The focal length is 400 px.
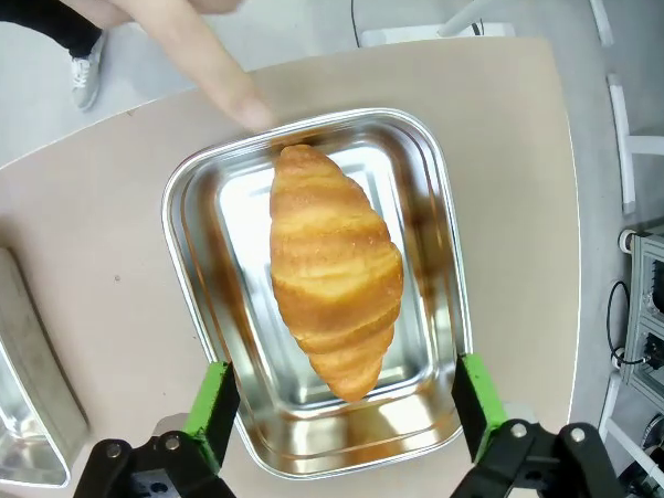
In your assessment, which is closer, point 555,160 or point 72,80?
point 555,160

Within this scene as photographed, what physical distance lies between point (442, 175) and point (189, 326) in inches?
6.79

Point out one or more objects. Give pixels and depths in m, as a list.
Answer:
- bread (334,283): 0.181 m

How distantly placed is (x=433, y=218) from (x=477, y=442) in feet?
0.375

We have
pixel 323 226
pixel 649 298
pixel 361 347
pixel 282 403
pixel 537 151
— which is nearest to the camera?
pixel 323 226

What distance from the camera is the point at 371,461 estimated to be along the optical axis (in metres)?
0.203

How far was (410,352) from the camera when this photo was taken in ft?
0.813

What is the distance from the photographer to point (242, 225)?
0.721 ft

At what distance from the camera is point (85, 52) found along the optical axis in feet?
2.730

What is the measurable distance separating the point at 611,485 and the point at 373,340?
144 mm

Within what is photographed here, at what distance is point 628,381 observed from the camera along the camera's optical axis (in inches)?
45.04

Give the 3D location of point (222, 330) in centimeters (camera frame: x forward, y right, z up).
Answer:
(19.9, -5.7, -4.2)

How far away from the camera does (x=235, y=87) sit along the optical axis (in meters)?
0.140

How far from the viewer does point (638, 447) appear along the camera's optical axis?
43.31 inches

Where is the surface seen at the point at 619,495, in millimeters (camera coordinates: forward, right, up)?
(58, 63, -53)

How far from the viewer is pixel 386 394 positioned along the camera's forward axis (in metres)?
0.250

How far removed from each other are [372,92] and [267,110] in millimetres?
80

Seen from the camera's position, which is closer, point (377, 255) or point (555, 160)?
point (377, 255)
